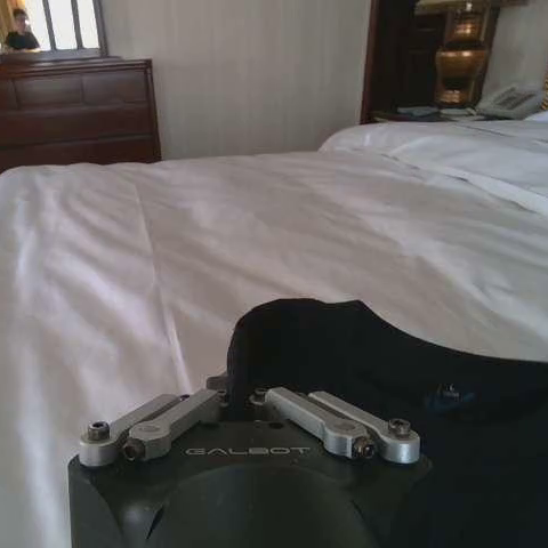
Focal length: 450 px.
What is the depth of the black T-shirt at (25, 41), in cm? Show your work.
True size ≈ 18.3 cm
Endpoints: (5, 41), (37, 41)
Apparent size = 37 - 5 = 32 px
Distance from the camera = focal length * true size / apparent size = 450 * 18.3 / 32 = 257.3 cm
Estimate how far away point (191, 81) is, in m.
3.004
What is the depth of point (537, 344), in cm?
46.3
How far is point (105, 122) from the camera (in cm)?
257.2
